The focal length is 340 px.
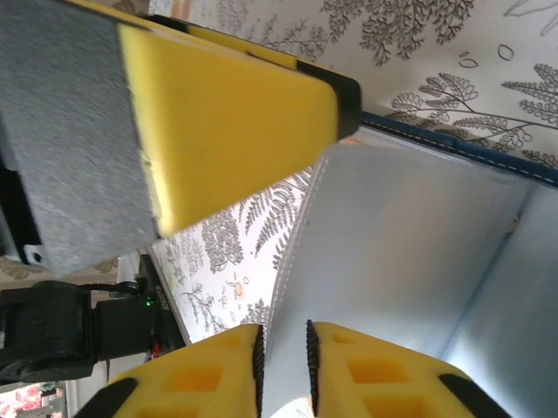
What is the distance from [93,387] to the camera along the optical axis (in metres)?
0.706

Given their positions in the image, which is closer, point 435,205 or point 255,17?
point 435,205

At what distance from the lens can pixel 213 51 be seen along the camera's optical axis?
5.6cm

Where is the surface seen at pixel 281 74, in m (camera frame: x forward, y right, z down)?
(0.061, 0.000, -0.024)

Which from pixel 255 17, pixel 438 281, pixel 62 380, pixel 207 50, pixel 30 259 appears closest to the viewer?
pixel 207 50

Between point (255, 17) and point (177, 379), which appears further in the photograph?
point (255, 17)

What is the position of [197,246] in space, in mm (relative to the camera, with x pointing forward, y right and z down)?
(300, -74, 34)

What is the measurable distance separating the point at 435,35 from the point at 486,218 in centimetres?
6.3

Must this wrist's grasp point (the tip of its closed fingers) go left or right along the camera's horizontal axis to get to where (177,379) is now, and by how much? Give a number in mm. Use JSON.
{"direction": "left", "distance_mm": 22}

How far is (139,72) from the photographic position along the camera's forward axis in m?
0.052

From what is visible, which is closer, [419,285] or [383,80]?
[419,285]

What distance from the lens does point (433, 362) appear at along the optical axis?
0.218ft

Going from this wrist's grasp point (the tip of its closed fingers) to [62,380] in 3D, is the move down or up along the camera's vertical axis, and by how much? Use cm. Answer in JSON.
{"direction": "down", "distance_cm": 12.7}

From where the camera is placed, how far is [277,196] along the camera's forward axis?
192mm

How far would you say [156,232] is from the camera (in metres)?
0.062

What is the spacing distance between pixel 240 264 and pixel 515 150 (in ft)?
0.572

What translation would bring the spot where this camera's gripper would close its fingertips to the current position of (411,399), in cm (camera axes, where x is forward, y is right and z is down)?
(-3.6, 2.1, -0.3)

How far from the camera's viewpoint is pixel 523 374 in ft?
0.296

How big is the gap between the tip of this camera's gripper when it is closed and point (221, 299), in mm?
171

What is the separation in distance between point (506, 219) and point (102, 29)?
104 millimetres

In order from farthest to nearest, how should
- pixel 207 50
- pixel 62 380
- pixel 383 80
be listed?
pixel 62 380
pixel 383 80
pixel 207 50

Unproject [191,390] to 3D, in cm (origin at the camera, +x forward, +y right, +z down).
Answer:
(6.8, -1.8, 3.7)

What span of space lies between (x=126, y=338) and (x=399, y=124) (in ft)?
1.137

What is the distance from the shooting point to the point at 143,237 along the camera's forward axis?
6.3cm

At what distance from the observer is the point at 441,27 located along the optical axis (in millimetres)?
110

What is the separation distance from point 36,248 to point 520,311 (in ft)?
0.416

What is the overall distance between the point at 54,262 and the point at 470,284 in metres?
0.111
